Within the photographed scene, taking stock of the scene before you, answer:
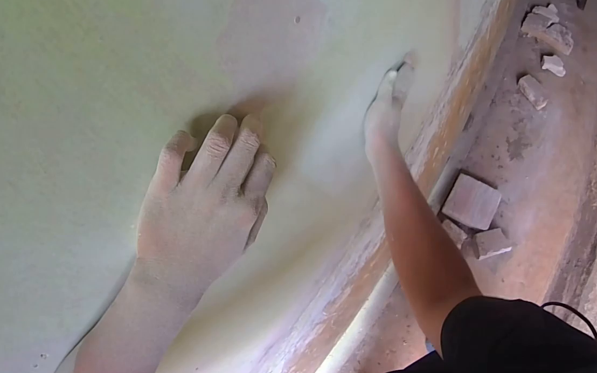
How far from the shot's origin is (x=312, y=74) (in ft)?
1.087

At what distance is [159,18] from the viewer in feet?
0.582

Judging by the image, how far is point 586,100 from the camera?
1376mm

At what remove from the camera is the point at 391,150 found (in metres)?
0.459

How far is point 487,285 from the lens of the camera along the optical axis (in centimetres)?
124.7

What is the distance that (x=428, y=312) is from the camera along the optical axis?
380mm

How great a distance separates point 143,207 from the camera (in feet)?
0.761

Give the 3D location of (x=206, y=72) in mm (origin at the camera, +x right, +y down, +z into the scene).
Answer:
(-70, -82, 230)

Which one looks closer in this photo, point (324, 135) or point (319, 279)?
point (324, 135)

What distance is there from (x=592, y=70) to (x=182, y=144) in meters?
2.406

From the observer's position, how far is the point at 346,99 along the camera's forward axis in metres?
0.416

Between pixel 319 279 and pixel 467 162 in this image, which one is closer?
pixel 319 279

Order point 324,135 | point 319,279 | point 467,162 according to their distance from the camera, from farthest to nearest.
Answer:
point 467,162 > point 319,279 > point 324,135

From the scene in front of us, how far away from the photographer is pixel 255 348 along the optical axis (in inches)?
22.65

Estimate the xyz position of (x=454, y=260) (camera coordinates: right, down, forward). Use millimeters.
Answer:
(202, 104, 397)

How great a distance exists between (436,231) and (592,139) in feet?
5.689

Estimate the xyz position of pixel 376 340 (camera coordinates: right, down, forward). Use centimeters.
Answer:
(31.0, 66.6, 128.1)

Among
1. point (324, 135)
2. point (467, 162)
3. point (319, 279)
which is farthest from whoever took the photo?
point (467, 162)

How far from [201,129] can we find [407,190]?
30.5cm

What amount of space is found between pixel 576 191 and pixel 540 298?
1.914 ft

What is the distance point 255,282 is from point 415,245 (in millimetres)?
223

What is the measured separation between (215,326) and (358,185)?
34.9 cm
